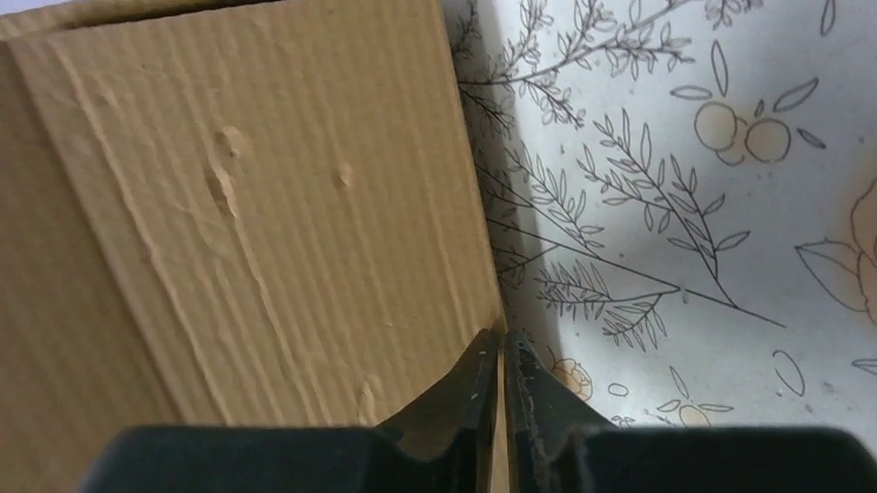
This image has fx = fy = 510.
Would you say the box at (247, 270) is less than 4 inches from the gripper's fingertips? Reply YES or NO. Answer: YES
